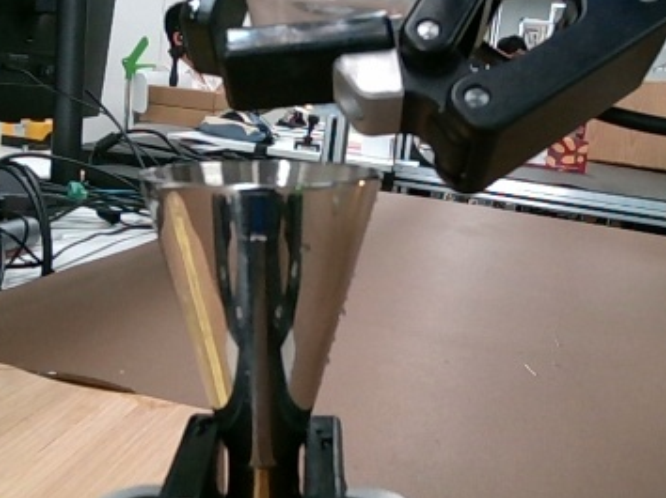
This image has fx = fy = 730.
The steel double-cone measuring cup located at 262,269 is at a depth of 11.7 centimeters.
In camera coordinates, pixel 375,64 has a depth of 16.3 centimeters.
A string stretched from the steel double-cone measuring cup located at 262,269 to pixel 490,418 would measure 39.0 centimeters.
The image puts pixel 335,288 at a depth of 12.7 centimeters.
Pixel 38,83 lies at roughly 102.9 centimeters from the camera.
